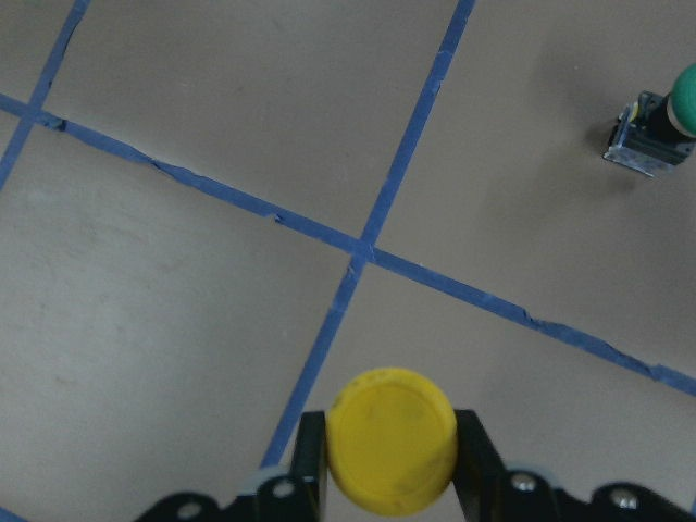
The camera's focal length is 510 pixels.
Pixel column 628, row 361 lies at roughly 297 mm from the camera.
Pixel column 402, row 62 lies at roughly 319 mm from the camera.
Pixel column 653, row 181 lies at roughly 304 mm from the camera.
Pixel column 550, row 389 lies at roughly 298 mm from the camera.
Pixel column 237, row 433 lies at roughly 306 mm from the camera.
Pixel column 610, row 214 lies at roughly 304 mm from the camera.
